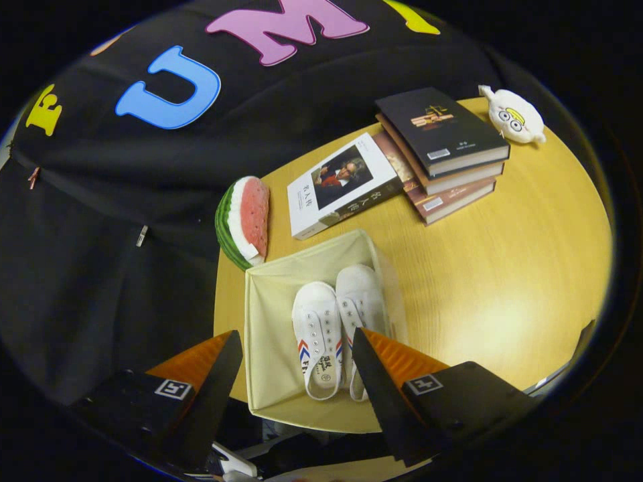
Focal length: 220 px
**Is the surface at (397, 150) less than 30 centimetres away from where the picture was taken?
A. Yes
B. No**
B.

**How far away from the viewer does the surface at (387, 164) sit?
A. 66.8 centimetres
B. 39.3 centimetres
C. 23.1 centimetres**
B.

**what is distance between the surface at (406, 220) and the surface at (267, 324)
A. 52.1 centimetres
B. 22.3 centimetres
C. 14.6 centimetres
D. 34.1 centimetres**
D.

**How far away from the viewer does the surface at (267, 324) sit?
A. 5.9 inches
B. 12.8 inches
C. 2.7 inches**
B.

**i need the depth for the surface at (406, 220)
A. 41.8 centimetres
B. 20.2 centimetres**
A.

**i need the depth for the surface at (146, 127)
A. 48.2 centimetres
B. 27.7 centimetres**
A.

